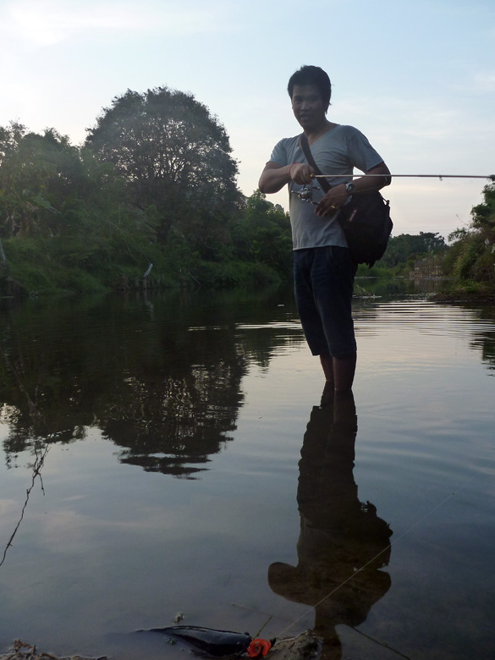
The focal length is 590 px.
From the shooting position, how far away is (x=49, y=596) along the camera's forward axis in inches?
57.9

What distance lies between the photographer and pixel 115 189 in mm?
32085

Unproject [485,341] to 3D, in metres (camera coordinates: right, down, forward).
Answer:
(2.49, 0.12, 6.18)

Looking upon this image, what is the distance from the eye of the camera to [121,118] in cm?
3738

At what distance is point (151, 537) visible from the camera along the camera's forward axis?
5.86 feet

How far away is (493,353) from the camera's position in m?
5.35

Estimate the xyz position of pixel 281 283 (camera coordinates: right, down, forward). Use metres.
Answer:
(2.32, -3.15, 40.66)

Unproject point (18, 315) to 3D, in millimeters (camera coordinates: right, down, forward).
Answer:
(-4734, -304, 12317)

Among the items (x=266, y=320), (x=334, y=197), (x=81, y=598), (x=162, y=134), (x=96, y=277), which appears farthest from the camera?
(x=162, y=134)

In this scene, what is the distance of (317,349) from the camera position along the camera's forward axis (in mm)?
3804

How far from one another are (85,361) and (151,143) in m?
33.8

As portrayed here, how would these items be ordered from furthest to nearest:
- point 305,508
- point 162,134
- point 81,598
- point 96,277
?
point 162,134
point 96,277
point 305,508
point 81,598

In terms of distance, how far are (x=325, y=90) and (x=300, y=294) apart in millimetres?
1203

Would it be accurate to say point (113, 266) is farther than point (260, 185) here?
Yes

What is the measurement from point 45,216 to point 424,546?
2924 centimetres

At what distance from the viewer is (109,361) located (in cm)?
530

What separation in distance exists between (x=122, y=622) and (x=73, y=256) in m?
27.9

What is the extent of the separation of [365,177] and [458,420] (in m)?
1.41

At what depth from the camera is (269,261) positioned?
51245 mm

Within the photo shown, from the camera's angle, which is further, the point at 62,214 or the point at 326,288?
the point at 62,214

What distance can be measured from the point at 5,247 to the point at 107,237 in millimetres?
6424

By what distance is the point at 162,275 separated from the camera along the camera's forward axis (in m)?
33.8

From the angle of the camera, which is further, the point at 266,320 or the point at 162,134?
the point at 162,134
